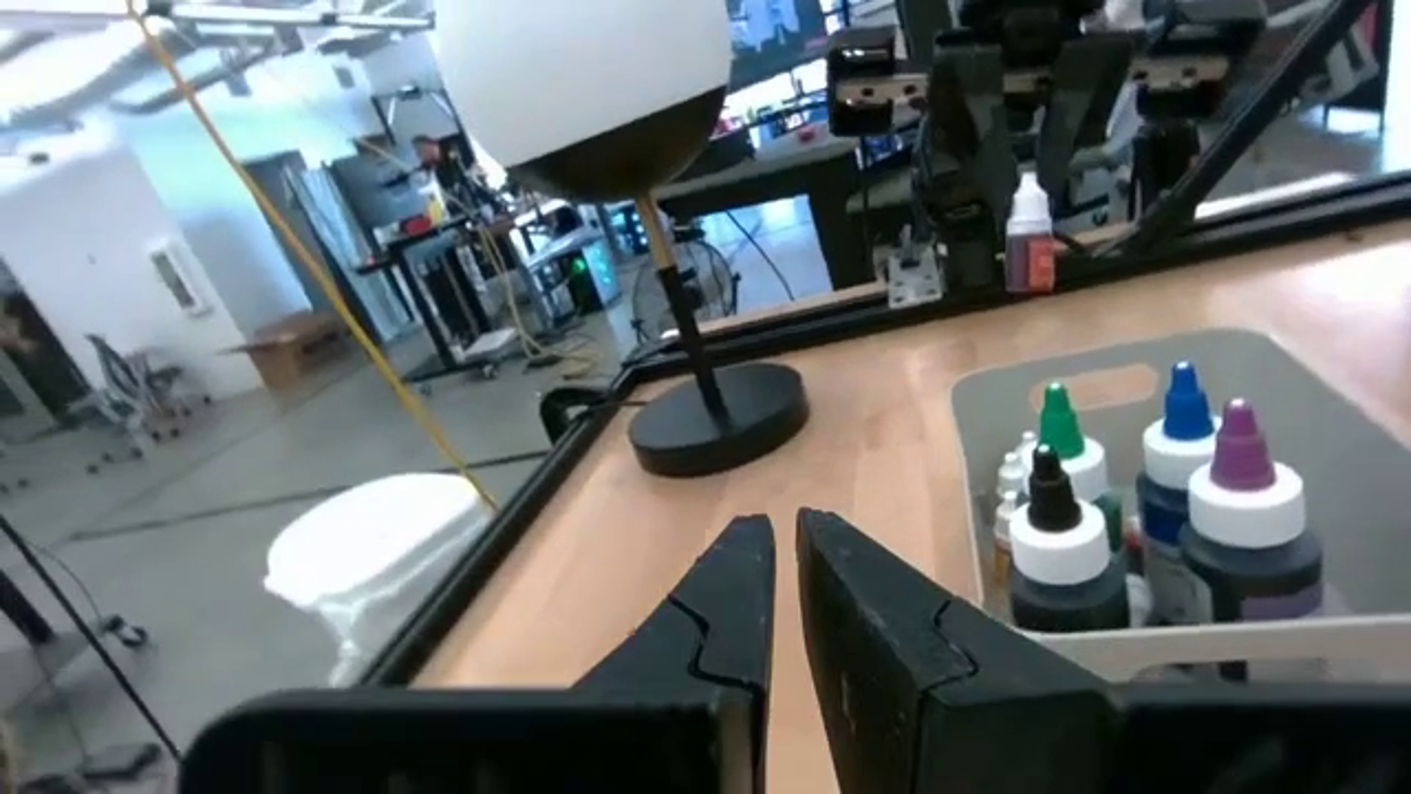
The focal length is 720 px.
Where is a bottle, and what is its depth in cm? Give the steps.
Location: (1070, 572)
Opposite edges: (1070, 481), (1070, 631)
Size in pixels = 631 - 481 = 150 px
True size ~ 4.6 cm
Distance = focal length * true size / size in pixels = 720 * 4.6 / 150 = 22.1 cm
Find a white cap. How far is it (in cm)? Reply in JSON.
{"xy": [1246, 519], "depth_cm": 20.7}
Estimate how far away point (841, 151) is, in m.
1.086
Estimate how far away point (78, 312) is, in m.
5.220
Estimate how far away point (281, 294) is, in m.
5.892
